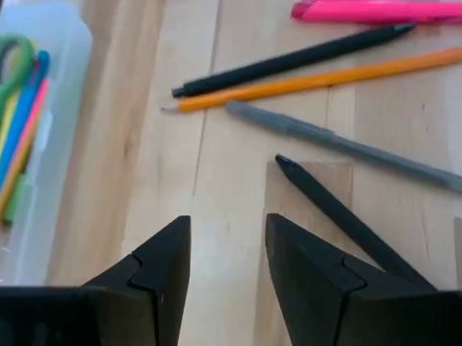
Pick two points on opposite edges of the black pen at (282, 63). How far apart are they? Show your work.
Actual size ≈ 14.7 cm
Opposite edges: (172, 94), (414, 26)
Size in pixels = √((414 - 172)² + (94 - 26)²) = 251 px
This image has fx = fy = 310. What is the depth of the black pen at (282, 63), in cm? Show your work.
Depth = focal length · actual size / size in pixels = 310 · 14.7 / 251 = 18.2 cm
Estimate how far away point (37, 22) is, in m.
0.24
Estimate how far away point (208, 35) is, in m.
0.22
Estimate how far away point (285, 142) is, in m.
0.18
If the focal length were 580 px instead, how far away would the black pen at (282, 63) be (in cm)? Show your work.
Depth = focal length · actual size / size in pixels = 580 · 14.7 / 251 = 34.0 cm
